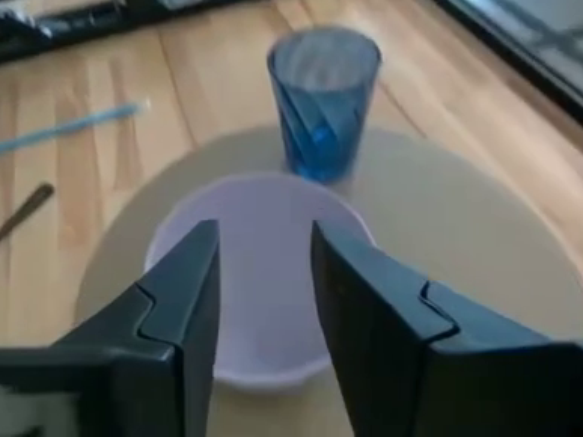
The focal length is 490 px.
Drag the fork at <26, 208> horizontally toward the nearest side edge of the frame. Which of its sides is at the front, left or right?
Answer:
Left.
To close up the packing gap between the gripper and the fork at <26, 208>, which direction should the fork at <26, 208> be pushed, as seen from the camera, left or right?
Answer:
Right.
